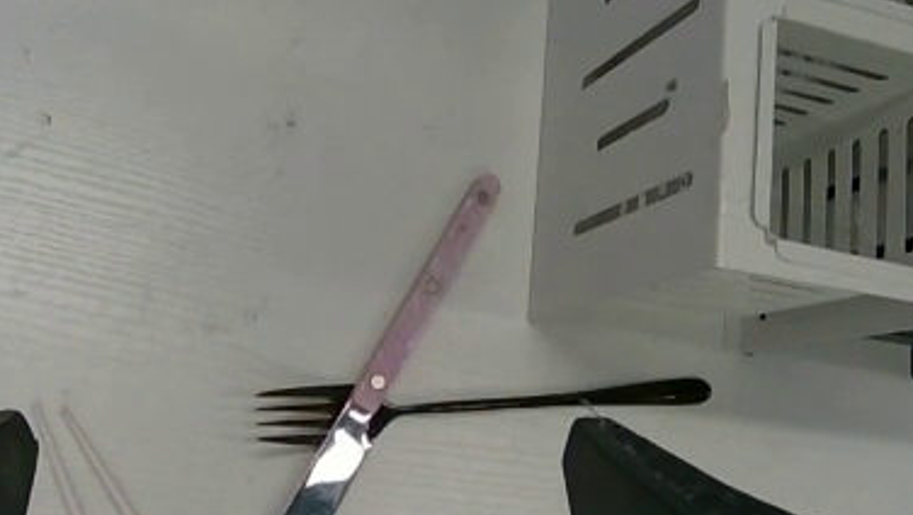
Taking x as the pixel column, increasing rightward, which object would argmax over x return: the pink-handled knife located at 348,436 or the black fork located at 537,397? The black fork.
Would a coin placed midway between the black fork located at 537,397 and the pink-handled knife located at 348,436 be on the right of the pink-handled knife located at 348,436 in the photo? Yes.
